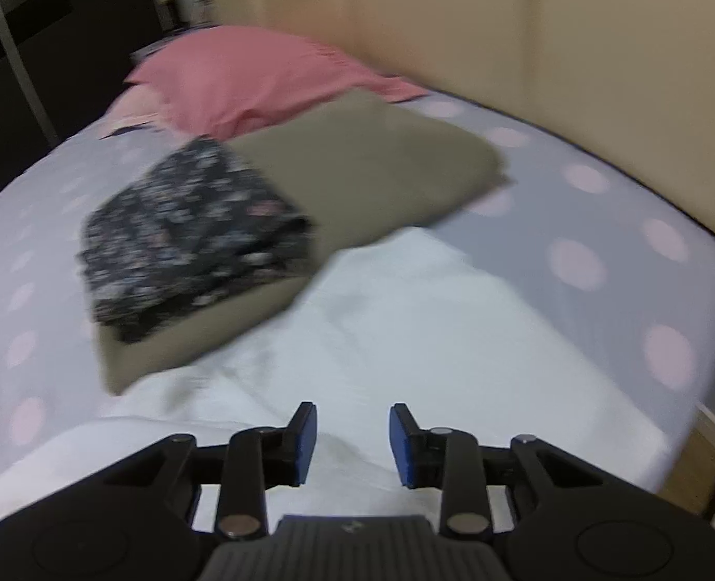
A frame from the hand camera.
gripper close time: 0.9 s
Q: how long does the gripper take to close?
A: 0.9 s
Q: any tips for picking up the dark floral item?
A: It looks like soft folded cloth, so pinch a good thickness of it and lift slowly so it doesn't unfold.
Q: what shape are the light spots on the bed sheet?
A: They are round dots.
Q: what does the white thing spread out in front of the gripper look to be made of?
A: It looks like soft fabric.
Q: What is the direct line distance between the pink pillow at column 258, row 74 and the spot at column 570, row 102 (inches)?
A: ~21.6 inches.
